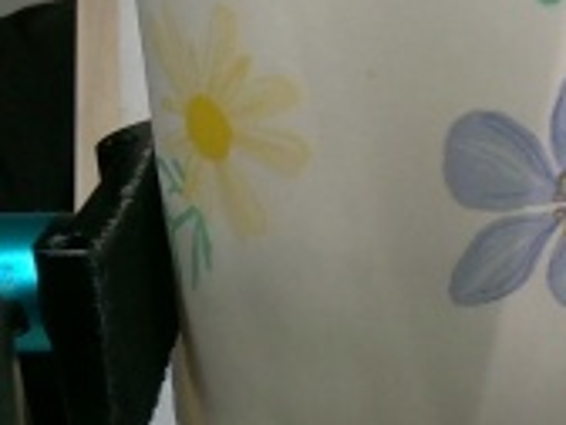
estimated depth of the paper cup at (399, 193) - 71 millimeters
the spot at pixel (419, 59) observed depth - 66 millimeters
nearer the camera, the spot at pixel (375, 227) or the spot at pixel (89, 35) - The spot at pixel (375, 227)
camera-to-spot at pixel (55, 308) distance - 77 millimeters
